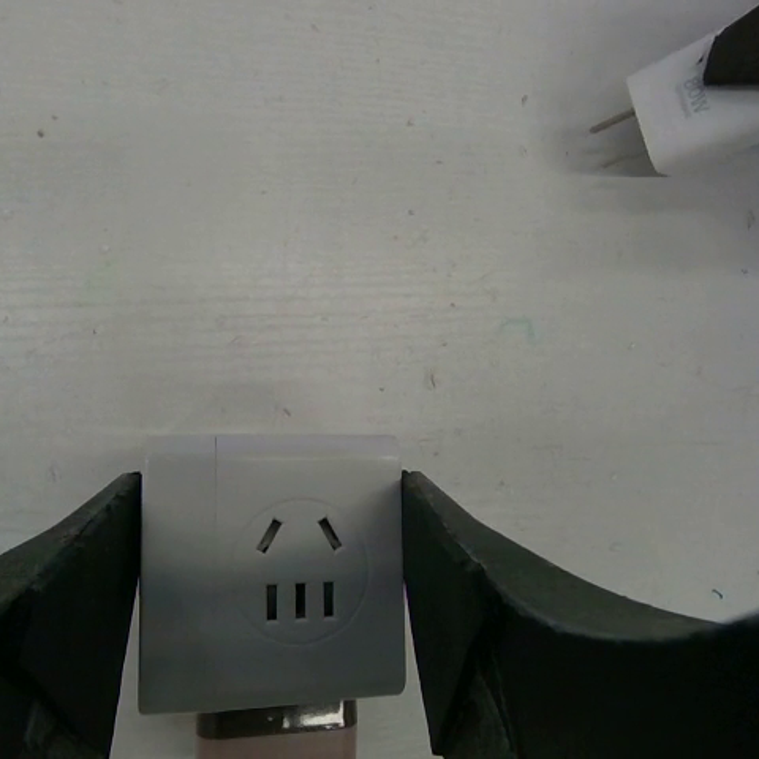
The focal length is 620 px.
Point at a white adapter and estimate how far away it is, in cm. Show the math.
Pixel: (271, 581)
Edges: (271, 437), (271, 706)
Span in the image = 706 − 437 = 269 px
Actual span ≈ 5.6 cm
Distance from the camera = focal length × actual span ÷ span in the image = 620 × 5.6 ÷ 269 = 12.9 cm
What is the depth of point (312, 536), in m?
0.132
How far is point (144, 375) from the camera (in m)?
0.189
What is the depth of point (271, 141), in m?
0.199
